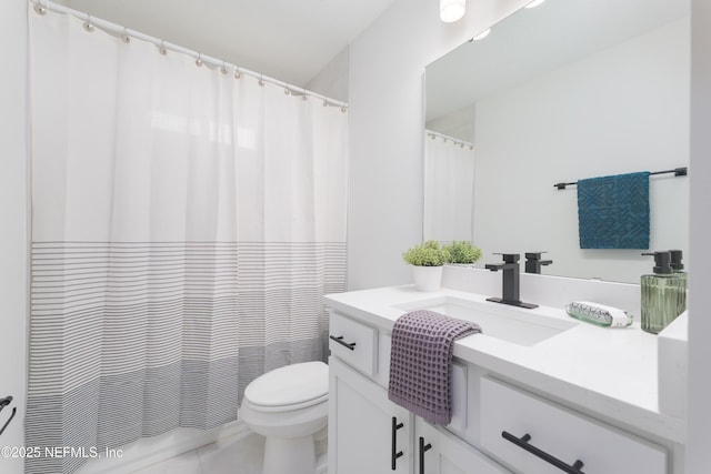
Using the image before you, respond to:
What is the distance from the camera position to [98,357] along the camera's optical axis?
4.19 feet

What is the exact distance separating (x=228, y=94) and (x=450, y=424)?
1.78 m

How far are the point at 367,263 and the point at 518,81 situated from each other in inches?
45.4

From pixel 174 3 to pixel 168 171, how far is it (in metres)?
0.97

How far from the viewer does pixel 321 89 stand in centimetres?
221

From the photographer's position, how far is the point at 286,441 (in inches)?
51.4

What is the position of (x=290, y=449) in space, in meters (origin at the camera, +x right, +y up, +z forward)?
(-0.29, -0.95, 1.30)

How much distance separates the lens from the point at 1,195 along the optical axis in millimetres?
867

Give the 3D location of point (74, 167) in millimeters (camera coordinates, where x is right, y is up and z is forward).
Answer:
(-1173, 293, 1221)

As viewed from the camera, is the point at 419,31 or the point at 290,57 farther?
the point at 290,57

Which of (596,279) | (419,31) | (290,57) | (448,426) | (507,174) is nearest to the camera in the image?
(448,426)

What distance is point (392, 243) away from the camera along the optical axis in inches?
63.4

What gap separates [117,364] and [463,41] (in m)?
2.08

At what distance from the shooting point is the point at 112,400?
1308 millimetres

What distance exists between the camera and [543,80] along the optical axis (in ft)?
3.41

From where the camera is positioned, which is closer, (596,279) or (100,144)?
(596,279)

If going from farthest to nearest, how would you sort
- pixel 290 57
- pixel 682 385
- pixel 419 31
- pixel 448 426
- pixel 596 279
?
1. pixel 290 57
2. pixel 419 31
3. pixel 596 279
4. pixel 448 426
5. pixel 682 385

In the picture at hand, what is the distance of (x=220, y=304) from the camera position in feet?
5.05

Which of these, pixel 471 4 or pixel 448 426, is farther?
pixel 471 4

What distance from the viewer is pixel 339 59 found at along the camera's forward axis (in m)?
2.01

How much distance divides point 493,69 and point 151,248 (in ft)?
5.62

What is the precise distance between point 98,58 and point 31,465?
66.2 inches

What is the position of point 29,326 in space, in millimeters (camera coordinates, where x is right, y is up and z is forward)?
(-1265, -349, 1132)
